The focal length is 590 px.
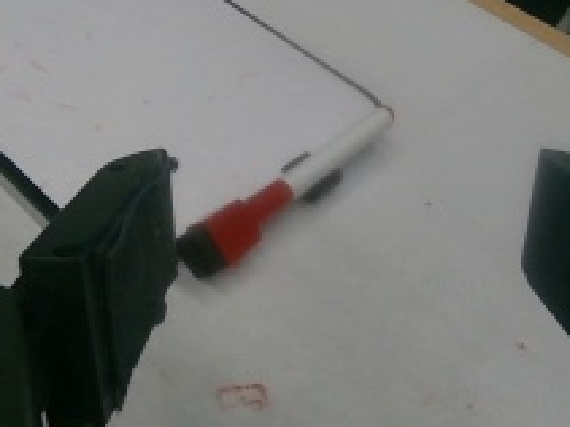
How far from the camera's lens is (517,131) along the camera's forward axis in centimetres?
30.4

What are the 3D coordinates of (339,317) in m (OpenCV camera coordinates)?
(0.018, 0.033, 0.191)

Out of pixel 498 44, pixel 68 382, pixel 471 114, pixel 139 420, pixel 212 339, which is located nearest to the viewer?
pixel 68 382

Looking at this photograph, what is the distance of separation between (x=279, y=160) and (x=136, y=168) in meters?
0.139

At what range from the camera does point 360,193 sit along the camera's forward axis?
23.7cm

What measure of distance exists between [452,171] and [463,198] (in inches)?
0.68

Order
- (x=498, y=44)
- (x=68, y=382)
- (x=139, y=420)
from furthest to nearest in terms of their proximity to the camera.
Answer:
(x=498, y=44)
(x=139, y=420)
(x=68, y=382)

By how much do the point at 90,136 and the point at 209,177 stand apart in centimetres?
4.6

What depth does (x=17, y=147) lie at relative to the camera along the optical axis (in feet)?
0.661

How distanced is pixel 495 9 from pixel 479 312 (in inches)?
13.57

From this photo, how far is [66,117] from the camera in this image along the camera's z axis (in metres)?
0.217

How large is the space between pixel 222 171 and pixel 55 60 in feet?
0.289

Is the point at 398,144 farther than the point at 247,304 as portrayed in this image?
Yes

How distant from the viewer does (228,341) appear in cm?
17.5

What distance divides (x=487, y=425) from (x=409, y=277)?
55mm

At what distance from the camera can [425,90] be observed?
308 millimetres

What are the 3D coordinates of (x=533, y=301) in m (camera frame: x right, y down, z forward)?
(0.093, 0.033, 0.218)

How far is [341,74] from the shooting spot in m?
0.289

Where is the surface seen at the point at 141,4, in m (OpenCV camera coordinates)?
(-0.071, -0.105, 0.288)

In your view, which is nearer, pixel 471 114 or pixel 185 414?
pixel 185 414

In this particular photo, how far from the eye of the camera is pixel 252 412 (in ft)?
0.532

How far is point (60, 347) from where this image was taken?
72 millimetres
